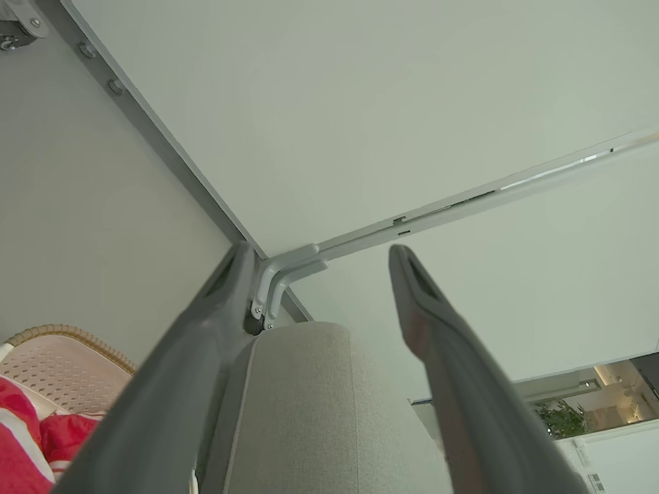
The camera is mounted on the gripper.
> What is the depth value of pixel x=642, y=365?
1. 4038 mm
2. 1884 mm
1.
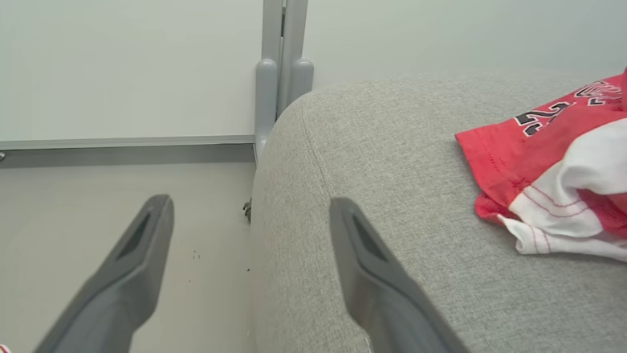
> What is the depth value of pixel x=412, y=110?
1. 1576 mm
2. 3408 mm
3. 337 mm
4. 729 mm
3.
